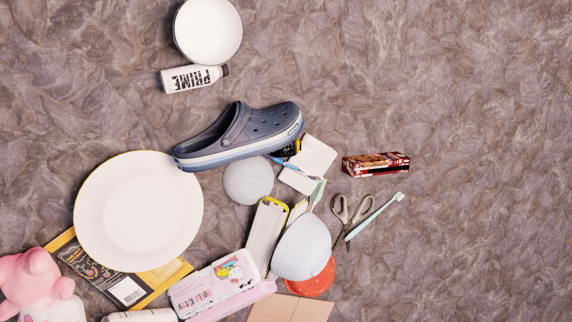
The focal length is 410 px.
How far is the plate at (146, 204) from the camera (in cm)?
74.2
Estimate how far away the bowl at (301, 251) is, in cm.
84.1
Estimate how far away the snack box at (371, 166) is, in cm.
90.1
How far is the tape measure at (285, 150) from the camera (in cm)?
80.2
